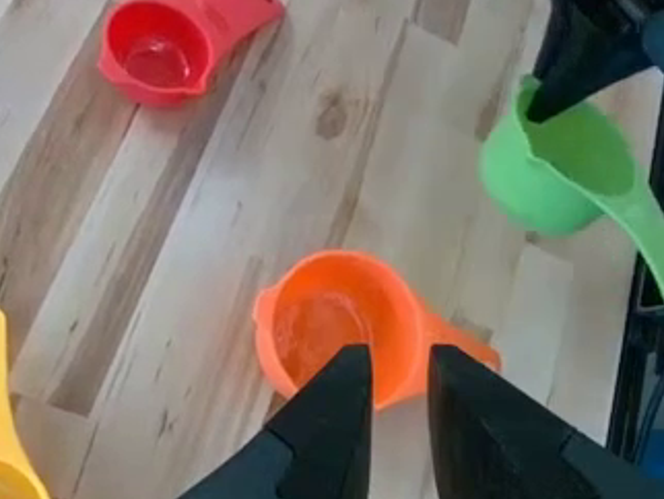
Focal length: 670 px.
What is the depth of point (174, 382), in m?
0.362
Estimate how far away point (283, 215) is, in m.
0.408
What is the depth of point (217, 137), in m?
0.405
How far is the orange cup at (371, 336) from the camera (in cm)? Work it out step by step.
Physical size ≈ 8.5 cm
Opposite edges: (343, 252), (394, 403)
Apparent size = √((394 - 343)² + (403 - 252)²) = 159 px
Depth = focal length · physical size / apparent size = 670 · 8.5 / 159 = 35.8 cm
